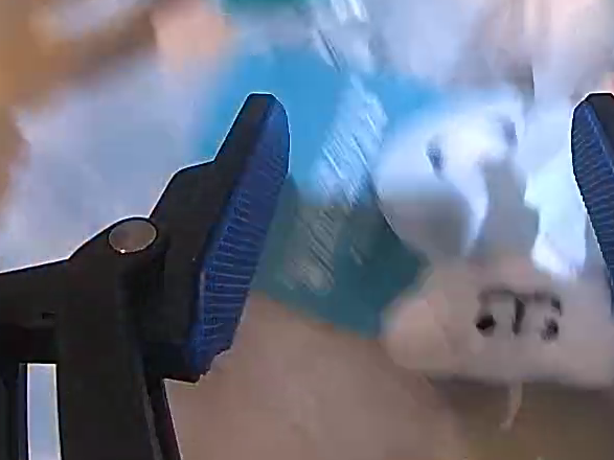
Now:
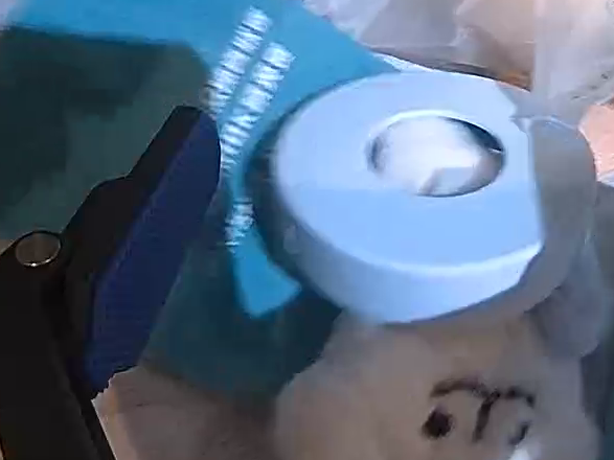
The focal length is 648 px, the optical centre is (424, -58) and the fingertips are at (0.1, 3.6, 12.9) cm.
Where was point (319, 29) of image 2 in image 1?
[401, 84]
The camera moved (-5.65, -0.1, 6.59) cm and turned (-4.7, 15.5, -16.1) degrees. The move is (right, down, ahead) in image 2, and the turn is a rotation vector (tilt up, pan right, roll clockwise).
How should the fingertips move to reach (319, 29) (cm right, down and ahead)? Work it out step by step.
In image 1: (401, 84)
Lens distortion: small
Corrected for the turn = (401, 84) rotated by (4.7, -15.5, 16.1) degrees = (190, -2)
Shift in x = 190 - 319 = -129 px
Pixels from centre = 190 - 424 = -234 px
Depth = (focal length * move right - pixels from centre * move ahead) / shift = (648 * (-5.65) - (-234) * 6.59) / (-129) = (-3661.2 - (-1542.06)) / (-129) = -2119.14 / (-129) = 16.4 cm
Right of the camera = (x - centre x) * depth / focal length = (319 - 424) * 16.4 / 648 = -2.7 cm
Down from the camera = (y - centre y) * depth / focal length = (29 - (-58)) * 16.4 / 648 = 2.2 cm
Offset = (right, down, depth) - fingertips = (-2.7, 2.2, 16.4) - (0.1, 3.6, 12.9) = (-2.8, -1.4, 3.5) cm
Would closing now pinch that exact spot? no
